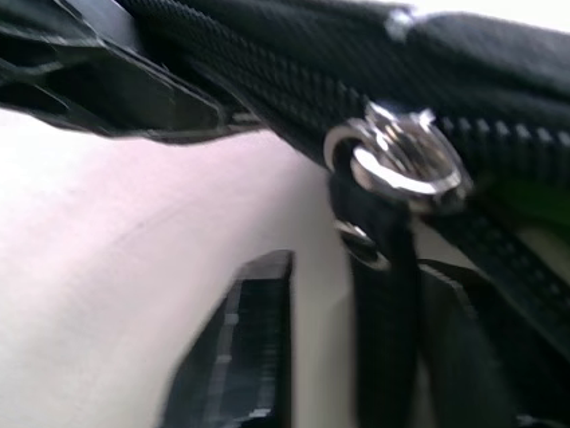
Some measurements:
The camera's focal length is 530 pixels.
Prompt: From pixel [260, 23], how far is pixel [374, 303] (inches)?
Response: 1.6

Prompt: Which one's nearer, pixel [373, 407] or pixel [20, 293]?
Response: pixel [373, 407]

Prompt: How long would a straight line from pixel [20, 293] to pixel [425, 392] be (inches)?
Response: 3.9

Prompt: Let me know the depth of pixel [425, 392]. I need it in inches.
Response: 3.6

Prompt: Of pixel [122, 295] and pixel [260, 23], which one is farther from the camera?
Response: pixel [122, 295]

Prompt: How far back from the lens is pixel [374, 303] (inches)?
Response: 3.0

